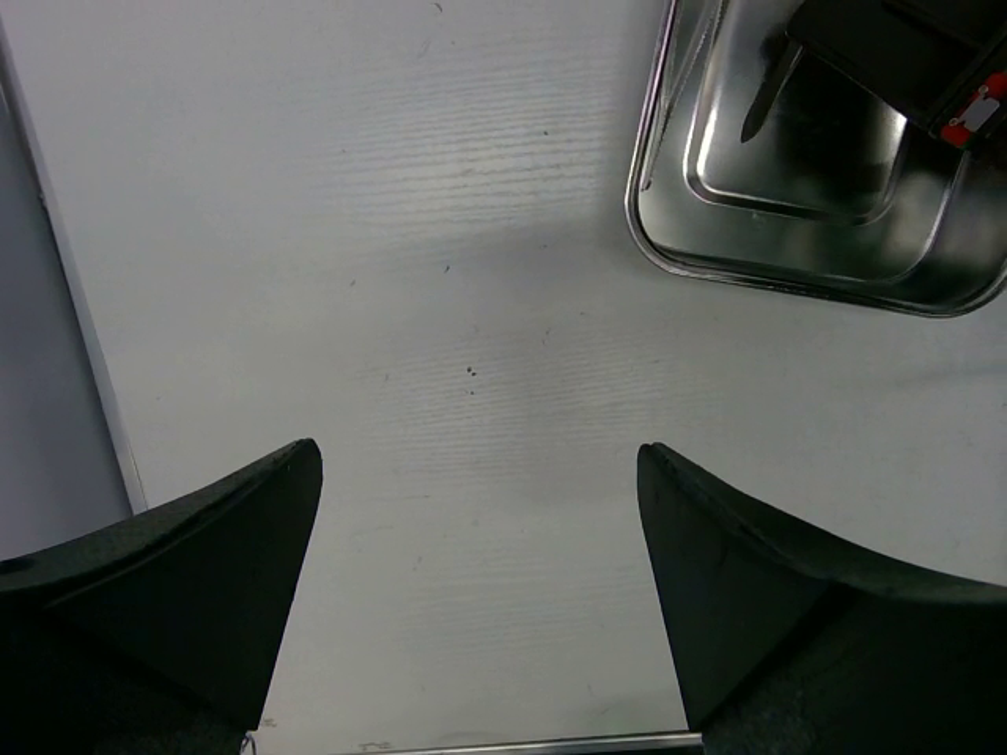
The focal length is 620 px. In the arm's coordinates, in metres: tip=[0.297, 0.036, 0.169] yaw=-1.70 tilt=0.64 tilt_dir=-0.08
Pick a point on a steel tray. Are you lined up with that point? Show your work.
Steel tray: at (795, 236)
Going straight down, the gripper lands at: (506, 342)
Offset right in the picture ~ 0.131 m
Offset up in the picture ~ 0.051 m
Picture right, in the arm's axes = (cos(yaw), sin(yaw)) = (cos(-1.70), sin(-1.70)) = (-0.129, -0.992)
Picture up, in the arm's axes = (-sin(yaw), cos(yaw)) = (0.992, -0.129)
Move = offset right * picture right + offset up * picture up = 0.131 * (-0.129, -0.992) + 0.051 * (0.992, -0.129) = (0.034, -0.137) m
Target = tip + move = (0.297, 0.036) + (0.034, -0.137) = (0.331, -0.101) m
Distance to move = sqrt(0.034**2 + (-0.137)**2) = 0.141 m
Lined up (within 0.02 m)? 0.141 >= 0.02, so no
